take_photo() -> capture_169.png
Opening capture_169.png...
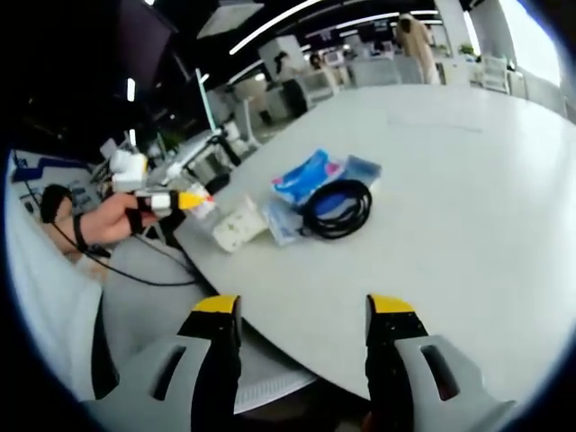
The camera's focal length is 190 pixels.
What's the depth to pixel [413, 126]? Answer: Roughly 39.9 cm
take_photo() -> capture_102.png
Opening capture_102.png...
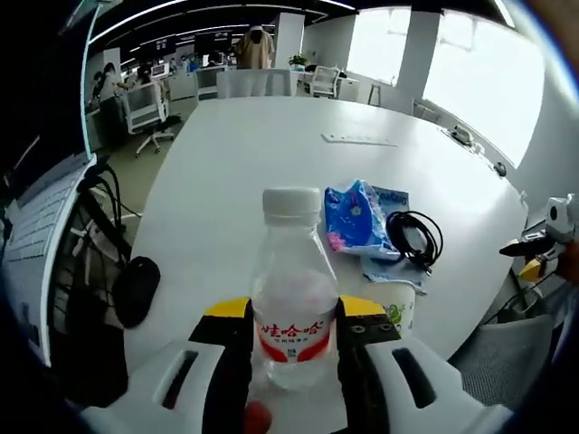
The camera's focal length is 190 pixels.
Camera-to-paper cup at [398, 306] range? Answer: Roughly 15.0 cm
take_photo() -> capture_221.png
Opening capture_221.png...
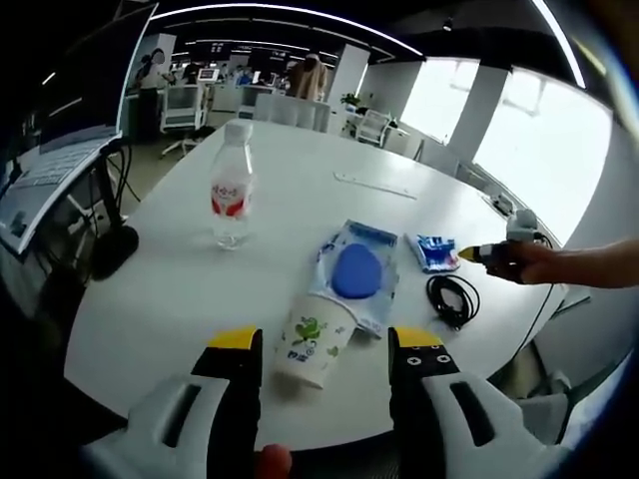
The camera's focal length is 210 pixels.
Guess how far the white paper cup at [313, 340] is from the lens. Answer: Roughly 16.2 cm
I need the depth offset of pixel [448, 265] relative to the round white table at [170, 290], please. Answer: Roughly 20.3 cm
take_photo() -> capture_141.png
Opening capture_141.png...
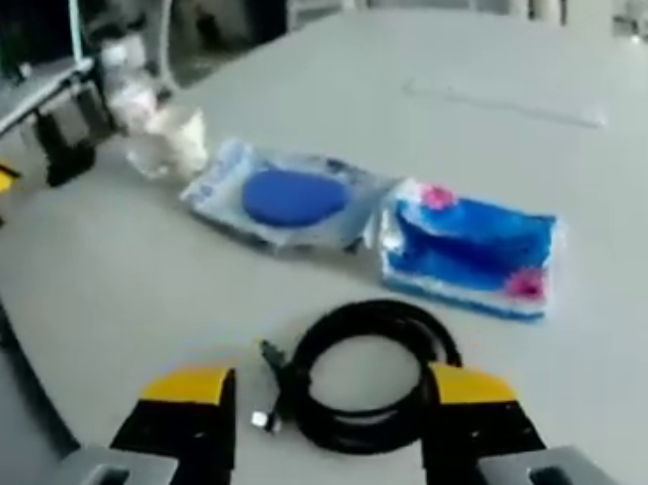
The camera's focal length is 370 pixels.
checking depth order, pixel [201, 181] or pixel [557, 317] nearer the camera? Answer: Pixel [557, 317]
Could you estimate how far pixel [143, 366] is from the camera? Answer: Roughly 25.1 cm
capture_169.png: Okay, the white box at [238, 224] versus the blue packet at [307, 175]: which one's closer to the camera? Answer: The white box
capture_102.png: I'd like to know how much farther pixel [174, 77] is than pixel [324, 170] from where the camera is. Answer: Roughly 251.0 cm
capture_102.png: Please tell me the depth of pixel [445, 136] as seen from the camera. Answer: Roughly 101.6 cm
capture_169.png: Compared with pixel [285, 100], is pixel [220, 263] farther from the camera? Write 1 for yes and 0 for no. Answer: 0
